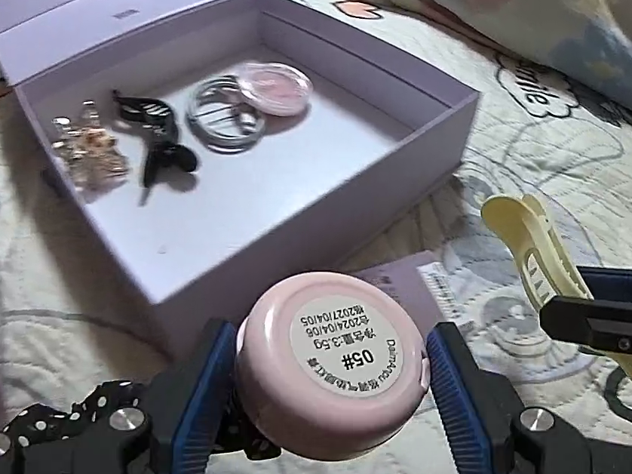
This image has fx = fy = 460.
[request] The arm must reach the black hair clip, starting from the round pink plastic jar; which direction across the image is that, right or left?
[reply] Left
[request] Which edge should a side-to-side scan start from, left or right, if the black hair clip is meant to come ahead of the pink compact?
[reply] Left
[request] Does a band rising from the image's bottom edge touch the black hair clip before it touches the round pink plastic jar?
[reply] No
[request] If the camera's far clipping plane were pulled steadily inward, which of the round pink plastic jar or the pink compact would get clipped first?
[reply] The pink compact
